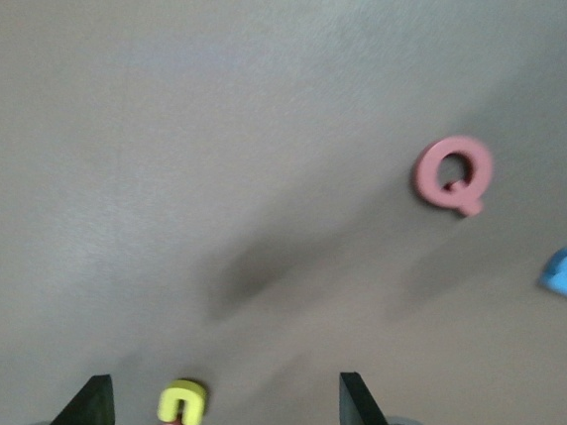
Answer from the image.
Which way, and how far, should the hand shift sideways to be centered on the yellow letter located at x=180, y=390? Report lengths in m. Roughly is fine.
left 0.03 meters
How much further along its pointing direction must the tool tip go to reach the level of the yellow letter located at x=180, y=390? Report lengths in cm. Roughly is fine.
4 centimeters
